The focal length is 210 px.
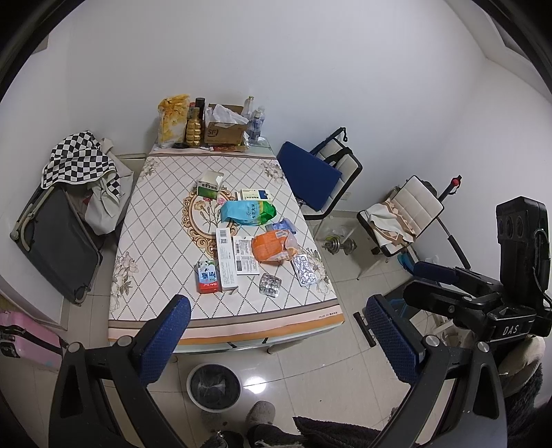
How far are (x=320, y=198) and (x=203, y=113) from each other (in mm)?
871

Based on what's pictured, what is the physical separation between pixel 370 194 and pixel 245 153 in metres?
1.428

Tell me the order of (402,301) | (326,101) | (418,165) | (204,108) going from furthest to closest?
1. (418,165)
2. (402,301)
3. (326,101)
4. (204,108)

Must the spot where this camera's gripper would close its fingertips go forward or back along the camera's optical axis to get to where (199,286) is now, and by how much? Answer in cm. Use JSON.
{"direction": "forward", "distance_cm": 39.4}

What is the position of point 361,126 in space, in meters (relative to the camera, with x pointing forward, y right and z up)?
(1.295, 0.603, 0.773)

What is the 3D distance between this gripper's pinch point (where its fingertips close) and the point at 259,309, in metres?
0.461

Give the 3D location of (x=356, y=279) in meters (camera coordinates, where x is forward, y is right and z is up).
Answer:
(1.686, 0.666, -0.382)

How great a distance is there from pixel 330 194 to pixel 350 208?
907mm

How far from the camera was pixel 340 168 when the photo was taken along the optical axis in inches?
49.31

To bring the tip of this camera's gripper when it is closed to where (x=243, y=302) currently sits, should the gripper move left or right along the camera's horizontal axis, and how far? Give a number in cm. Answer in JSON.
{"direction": "left", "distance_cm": 9.3}

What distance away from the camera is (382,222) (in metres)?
1.491

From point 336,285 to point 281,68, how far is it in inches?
61.03

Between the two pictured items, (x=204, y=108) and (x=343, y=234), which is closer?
(x=204, y=108)

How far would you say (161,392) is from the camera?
769 millimetres

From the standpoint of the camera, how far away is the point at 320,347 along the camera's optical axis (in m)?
1.220

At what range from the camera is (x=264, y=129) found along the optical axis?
1.214 m

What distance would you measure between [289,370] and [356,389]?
1.669ft

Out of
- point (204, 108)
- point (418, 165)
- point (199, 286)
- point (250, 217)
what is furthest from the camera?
point (418, 165)

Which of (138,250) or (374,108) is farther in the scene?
(374,108)

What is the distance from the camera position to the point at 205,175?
74.3cm

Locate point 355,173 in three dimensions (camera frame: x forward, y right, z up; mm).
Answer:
(1183, 470, 367)

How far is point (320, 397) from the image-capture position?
3.228ft

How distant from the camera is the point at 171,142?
3.033 feet

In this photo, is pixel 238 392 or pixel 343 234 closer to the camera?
pixel 238 392

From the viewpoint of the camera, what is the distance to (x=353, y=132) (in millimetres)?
1331

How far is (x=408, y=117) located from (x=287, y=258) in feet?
5.027

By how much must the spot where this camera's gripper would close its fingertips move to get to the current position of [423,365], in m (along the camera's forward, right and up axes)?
(-0.076, 0.056, -0.015)
